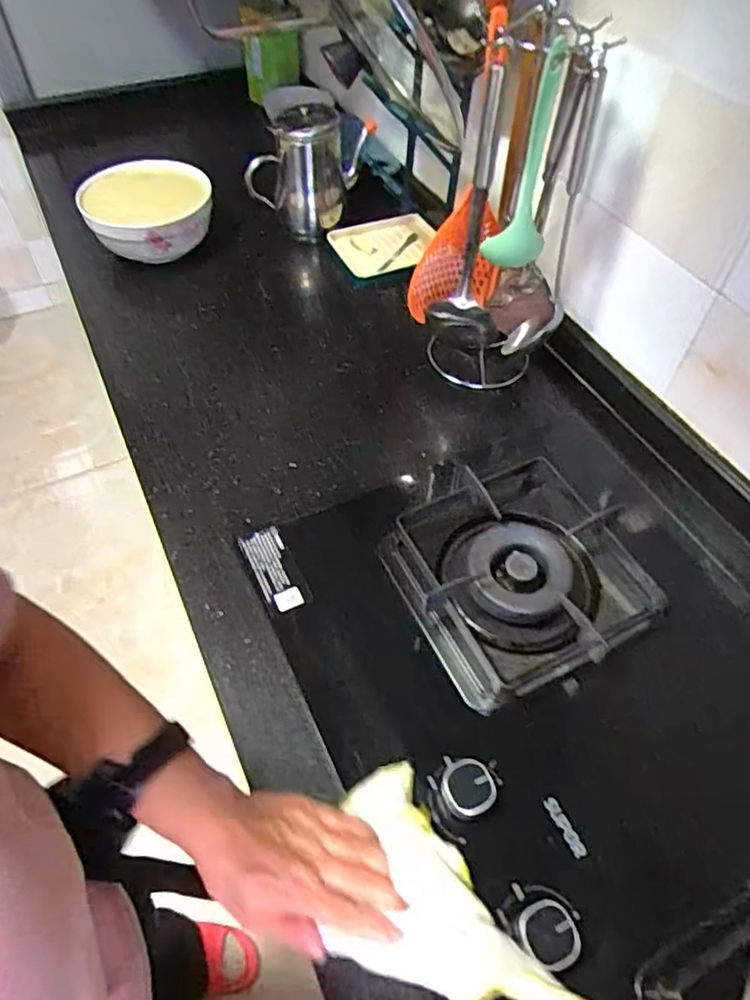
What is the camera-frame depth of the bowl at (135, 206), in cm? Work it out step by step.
Edges: (74, 200), (213, 200)
Actual size across the view ≈ 20.8 cm
Apparent size = 213 - 74 = 139 px
Focal length ≈ 630 px
Depth = focal length · actual size / apparent size = 630 · 20.8 / 139 = 94.3 cm
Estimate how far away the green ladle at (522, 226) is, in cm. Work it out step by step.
Edges: (566, 35), (489, 262)
Actual size across the view ≈ 24.9 cm
Apparent size = √((566 - 489)² + (262 - 35)²) = 240 px
Depth = focal length · actual size / apparent size = 630 · 24.9 / 240 = 65.4 cm
